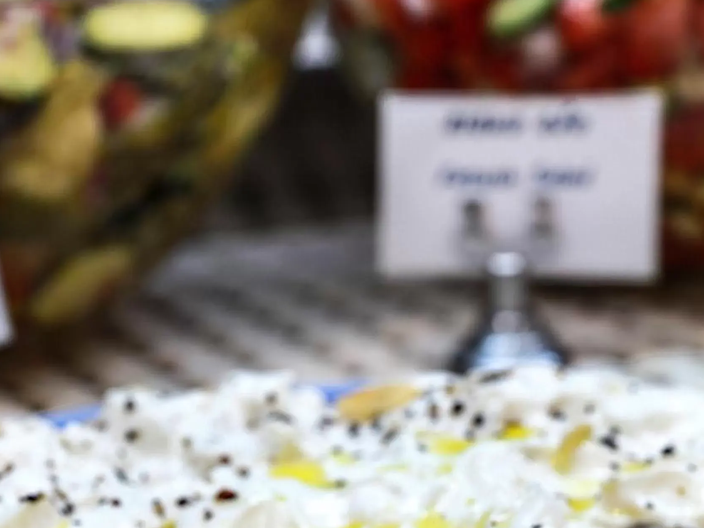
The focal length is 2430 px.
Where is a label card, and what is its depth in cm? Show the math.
Pixel: (521, 184)
Edges: (380, 181), (660, 184)
Size in pixels = √((660 − 380)² + (184 − 181)²) = 280 px
Actual size ≈ 8.2 cm
Distance from the camera = focal length × actual size ÷ size in pixels = 2430 × 8.2 ÷ 280 = 71.2 cm
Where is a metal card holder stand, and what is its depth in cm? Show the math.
Pixel: (507, 295)
Edges: (505, 368), (536, 198)
Size in pixels = √((536 − 505)² + (368 − 198)²) = 173 px
Actual size ≈ 5.2 cm
Distance from the camera = focal length × actual size ÷ size in pixels = 2430 × 5.2 ÷ 173 = 73.0 cm
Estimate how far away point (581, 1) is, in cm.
69.9
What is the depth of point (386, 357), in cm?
75.2
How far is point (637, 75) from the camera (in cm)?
71.2
